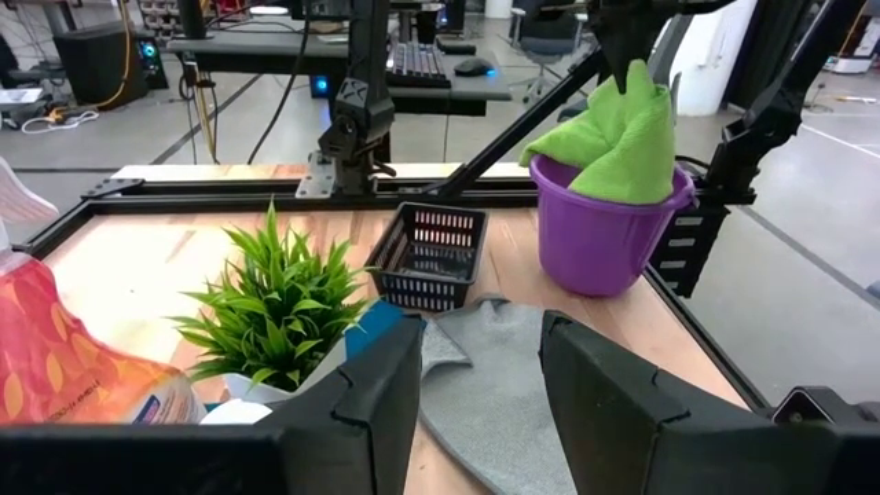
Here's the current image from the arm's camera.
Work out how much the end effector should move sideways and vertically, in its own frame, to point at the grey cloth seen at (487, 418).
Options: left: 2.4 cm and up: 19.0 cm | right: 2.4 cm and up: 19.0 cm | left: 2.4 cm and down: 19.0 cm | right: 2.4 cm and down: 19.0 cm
right: 2.4 cm and down: 19.0 cm
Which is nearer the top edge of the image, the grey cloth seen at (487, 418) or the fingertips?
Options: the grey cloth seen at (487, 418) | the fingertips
the fingertips
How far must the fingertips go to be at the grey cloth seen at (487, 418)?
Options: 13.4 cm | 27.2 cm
27.2 cm
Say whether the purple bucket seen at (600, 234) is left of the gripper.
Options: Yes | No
No
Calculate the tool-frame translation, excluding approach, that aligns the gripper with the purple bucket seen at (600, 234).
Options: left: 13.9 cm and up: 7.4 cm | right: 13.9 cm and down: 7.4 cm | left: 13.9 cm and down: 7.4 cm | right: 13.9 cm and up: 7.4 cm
right: 13.9 cm and down: 7.4 cm
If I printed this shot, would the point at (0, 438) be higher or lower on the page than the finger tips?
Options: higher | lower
lower
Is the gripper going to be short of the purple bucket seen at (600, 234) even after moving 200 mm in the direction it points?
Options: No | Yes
Yes
